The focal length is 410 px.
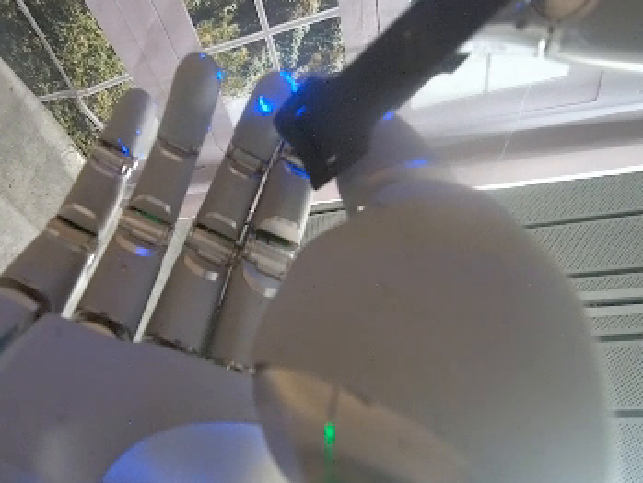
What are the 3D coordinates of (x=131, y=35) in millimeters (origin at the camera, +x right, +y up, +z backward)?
(-318, 320, -640)

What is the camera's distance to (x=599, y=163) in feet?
2.833

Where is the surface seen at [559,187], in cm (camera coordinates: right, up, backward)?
(79.4, 17.5, -166.8)

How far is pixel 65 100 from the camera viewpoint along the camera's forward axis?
725 mm

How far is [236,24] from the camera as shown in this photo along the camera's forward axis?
65.1cm

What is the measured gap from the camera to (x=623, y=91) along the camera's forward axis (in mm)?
788

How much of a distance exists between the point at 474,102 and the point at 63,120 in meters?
0.785

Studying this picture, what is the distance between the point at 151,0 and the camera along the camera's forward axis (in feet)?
1.984

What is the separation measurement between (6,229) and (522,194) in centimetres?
162.8

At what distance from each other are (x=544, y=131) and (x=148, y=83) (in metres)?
0.719

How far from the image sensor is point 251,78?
2.377 feet

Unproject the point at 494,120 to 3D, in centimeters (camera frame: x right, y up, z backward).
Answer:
(29.2, 19.8, -82.3)

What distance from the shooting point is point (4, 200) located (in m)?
0.648

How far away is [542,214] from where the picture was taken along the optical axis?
1.635 metres

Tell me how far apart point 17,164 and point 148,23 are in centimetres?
36.0

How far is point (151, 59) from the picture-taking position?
67.8 centimetres
